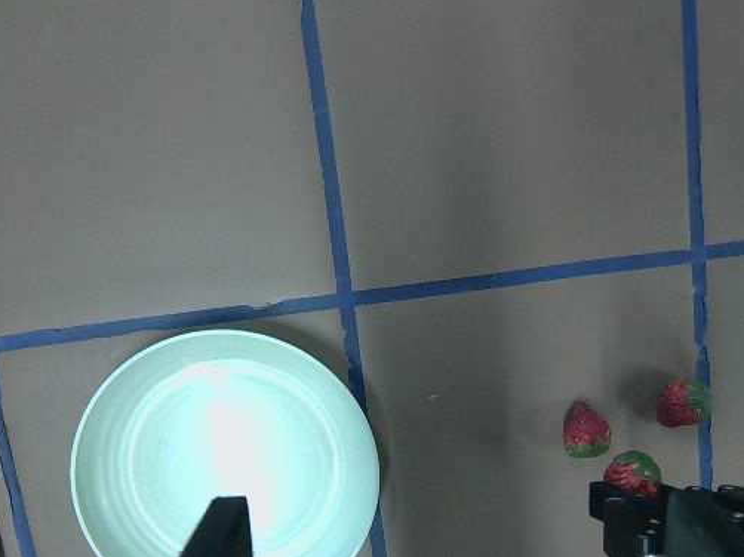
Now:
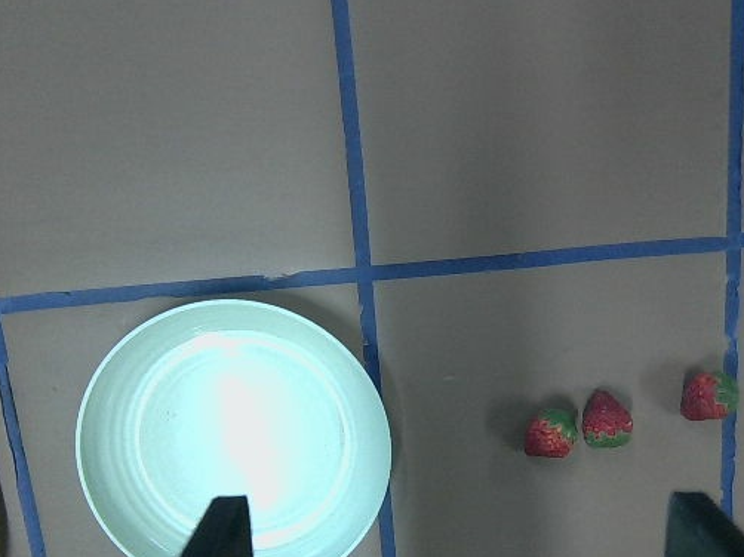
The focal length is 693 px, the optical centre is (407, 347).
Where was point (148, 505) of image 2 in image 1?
[144, 535]
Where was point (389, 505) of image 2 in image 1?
[379, 524]
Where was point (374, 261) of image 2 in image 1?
[355, 286]
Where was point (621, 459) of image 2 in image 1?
[603, 468]
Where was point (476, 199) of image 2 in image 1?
[450, 223]
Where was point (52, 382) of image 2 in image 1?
[45, 418]
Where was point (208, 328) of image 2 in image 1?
[196, 358]
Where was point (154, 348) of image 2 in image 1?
[145, 381]
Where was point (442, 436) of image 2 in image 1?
[428, 453]
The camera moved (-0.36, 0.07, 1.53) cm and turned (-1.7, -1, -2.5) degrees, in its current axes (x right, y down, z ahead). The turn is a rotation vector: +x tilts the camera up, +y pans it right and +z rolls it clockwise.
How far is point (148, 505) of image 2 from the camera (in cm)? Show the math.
In image 1: (144, 535)
Lens distortion: small
Corrected for the turn = (144, 535) rotated by (1.7, 1, 2.5) degrees = (152, 501)
Disparity in x = 152 - 148 = 4 px, too small to triangulate
Depth by eye ~ 46.2 cm
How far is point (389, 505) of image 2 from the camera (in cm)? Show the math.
In image 1: (379, 524)
Lens distortion: small
Corrected for the turn = (379, 524) rotated by (1.7, 1, 2.5) degrees = (384, 501)
Disparity in x = 384 - 389 = -5 px, too small to triangulate
Depth by eye ~ 47.7 cm
